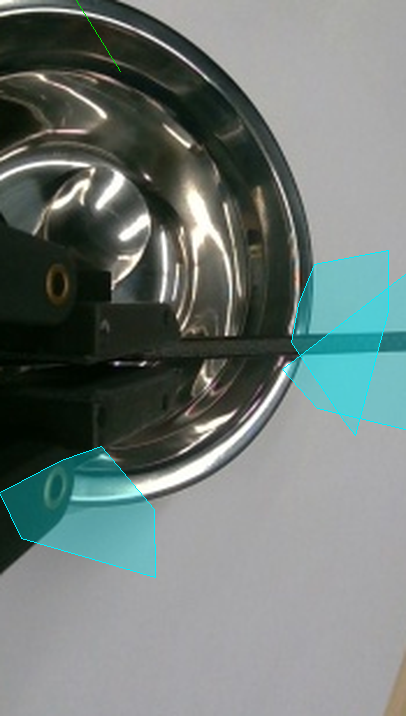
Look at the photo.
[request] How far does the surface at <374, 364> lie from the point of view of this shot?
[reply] 26.5 cm.
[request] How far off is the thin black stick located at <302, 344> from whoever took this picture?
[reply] 13.1 cm.
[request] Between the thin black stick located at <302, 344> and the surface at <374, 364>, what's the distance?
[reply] 14.7 cm.
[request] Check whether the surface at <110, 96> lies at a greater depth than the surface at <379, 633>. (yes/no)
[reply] No.
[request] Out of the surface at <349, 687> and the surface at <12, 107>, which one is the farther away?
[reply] The surface at <349, 687>.
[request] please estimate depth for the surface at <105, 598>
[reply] 17.8 cm.
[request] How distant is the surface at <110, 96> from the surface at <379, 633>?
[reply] 25.9 cm.
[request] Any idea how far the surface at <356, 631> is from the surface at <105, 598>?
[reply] 12.9 cm.
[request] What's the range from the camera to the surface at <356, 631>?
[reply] 24.4 cm.
